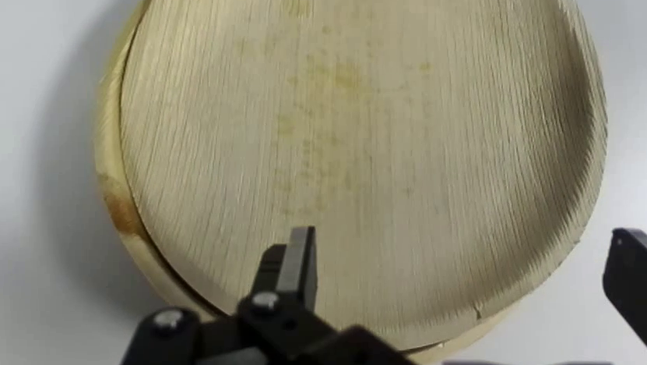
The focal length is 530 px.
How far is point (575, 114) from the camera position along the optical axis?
0.287 meters

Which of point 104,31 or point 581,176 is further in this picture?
point 104,31

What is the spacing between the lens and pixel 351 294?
295 mm

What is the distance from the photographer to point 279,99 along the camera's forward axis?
0.320 metres

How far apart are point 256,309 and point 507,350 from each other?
250 mm

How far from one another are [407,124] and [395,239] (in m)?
0.068

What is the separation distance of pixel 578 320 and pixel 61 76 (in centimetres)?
34.2

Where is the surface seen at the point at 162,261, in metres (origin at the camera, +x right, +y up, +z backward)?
(-0.086, -0.043, -0.293)

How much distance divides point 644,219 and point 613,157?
1.69 inches

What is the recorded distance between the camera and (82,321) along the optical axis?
0.314m

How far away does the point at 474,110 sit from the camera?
30.5cm

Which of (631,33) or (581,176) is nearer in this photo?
(581,176)

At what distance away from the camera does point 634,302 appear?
0.457ft

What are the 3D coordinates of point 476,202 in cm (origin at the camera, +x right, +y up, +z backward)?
(8.7, -1.1, -29.8)

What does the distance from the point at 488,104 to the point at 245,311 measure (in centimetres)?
23.2

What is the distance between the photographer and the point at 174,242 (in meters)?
0.298

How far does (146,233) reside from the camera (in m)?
0.296

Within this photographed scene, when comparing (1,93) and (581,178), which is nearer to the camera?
(581,178)

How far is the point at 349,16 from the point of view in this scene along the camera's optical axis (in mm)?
321

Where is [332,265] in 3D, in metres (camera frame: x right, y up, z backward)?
(0.005, -0.047, -0.302)

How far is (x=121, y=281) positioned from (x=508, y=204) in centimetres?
22.6
